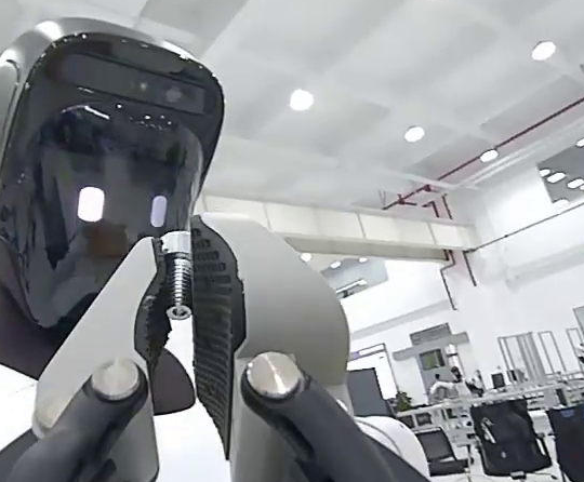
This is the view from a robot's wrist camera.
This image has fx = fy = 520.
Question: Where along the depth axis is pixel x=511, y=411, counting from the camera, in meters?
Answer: 4.195 meters or so.

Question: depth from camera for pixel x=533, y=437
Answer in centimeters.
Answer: Maybe 404.0 centimeters.

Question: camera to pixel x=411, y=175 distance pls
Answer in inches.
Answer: 261.5 inches from the camera.

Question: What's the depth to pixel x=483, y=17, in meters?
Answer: Pixel x=483, y=17 sits about 4.456 meters away.

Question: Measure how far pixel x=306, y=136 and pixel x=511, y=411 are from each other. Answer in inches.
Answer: It's about 123.0 inches.

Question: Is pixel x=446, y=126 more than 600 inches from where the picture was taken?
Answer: no

